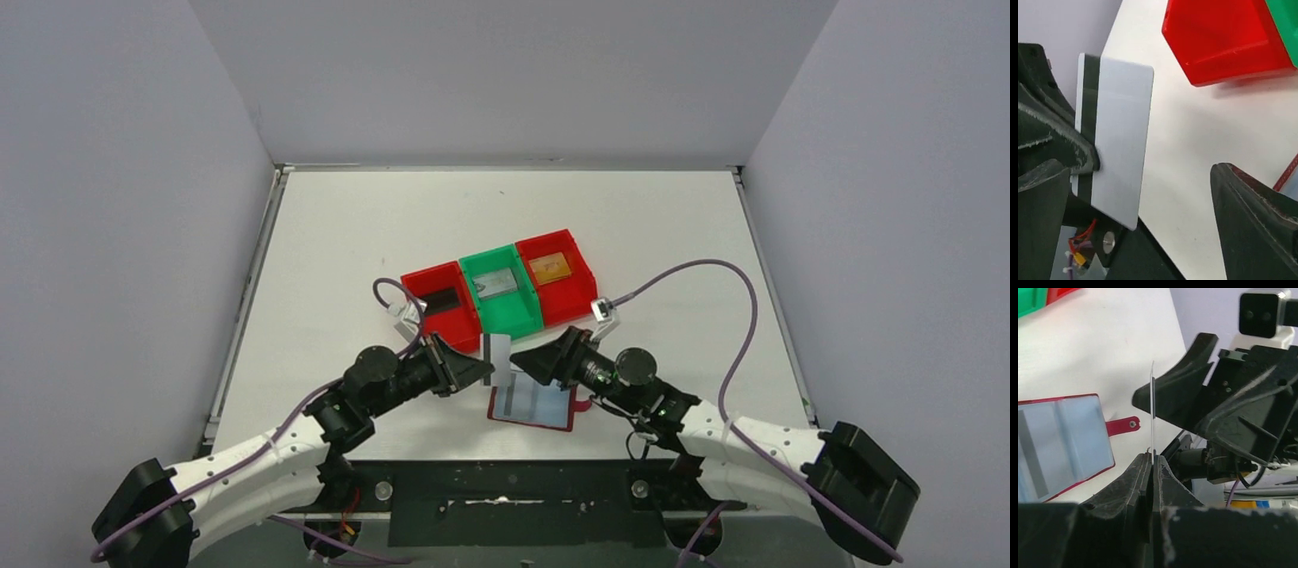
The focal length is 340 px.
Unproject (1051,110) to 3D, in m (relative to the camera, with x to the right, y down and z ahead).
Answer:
(-0.069, -0.019, 0.218)

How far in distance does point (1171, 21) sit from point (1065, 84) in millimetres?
446

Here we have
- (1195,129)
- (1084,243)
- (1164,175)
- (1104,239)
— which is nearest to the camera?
(1195,129)

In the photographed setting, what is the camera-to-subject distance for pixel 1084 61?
184 mm

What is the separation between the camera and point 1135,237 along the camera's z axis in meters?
0.42

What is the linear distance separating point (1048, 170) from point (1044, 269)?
3.5cm

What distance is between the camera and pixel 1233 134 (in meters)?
0.33

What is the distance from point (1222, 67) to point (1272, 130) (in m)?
0.07

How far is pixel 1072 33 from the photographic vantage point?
688 millimetres

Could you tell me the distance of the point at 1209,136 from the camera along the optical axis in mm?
356

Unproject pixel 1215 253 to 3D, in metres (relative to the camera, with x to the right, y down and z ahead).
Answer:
(0.051, 0.101, 0.310)

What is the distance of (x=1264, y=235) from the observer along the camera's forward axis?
0.09 m

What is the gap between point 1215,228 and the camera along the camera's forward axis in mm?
319

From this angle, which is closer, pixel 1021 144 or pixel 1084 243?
pixel 1021 144

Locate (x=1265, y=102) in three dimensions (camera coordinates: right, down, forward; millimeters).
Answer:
(94, -33, 303)

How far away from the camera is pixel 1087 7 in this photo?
683 mm

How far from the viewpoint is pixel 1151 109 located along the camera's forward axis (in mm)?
467

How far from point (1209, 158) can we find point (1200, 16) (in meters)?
0.14

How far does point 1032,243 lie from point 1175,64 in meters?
0.37

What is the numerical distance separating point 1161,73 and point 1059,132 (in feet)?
0.96

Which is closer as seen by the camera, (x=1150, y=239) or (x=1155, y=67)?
(x=1150, y=239)

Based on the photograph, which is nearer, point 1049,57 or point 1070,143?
point 1070,143

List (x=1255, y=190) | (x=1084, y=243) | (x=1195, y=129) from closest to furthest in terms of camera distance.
(x=1255, y=190)
(x=1195, y=129)
(x=1084, y=243)
